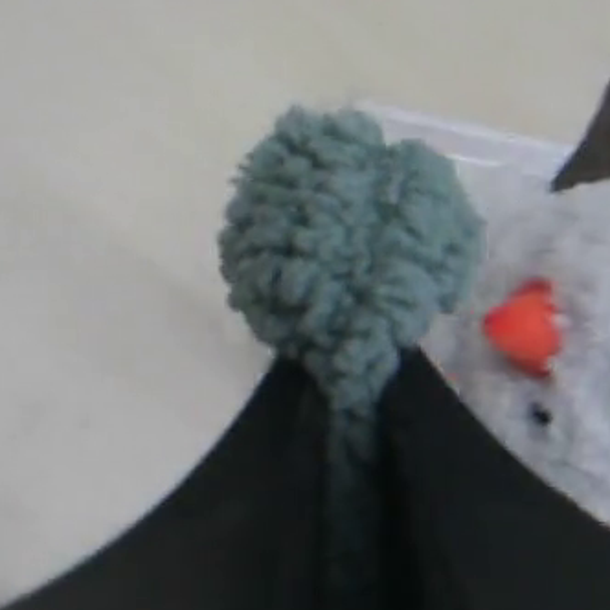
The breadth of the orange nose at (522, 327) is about 2.2 cm.
